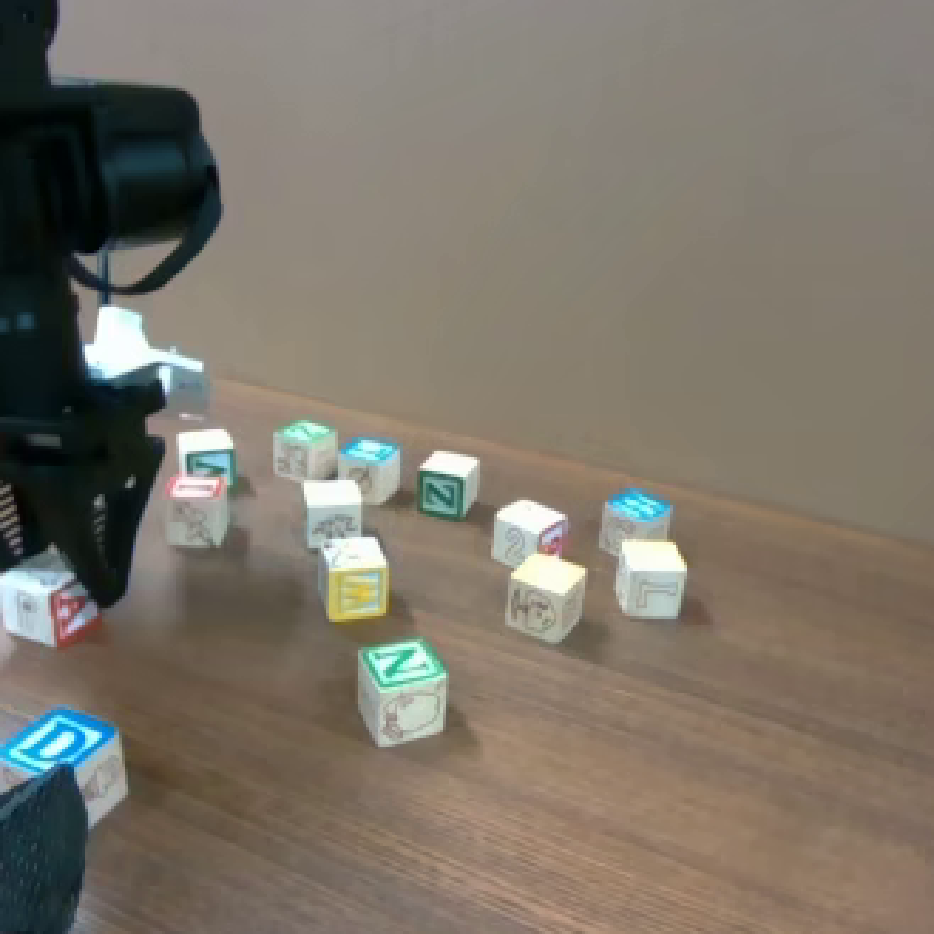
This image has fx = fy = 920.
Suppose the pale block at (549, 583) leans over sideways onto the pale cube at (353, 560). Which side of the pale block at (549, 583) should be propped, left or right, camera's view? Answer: Left.
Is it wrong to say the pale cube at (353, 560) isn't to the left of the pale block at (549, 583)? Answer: Yes.
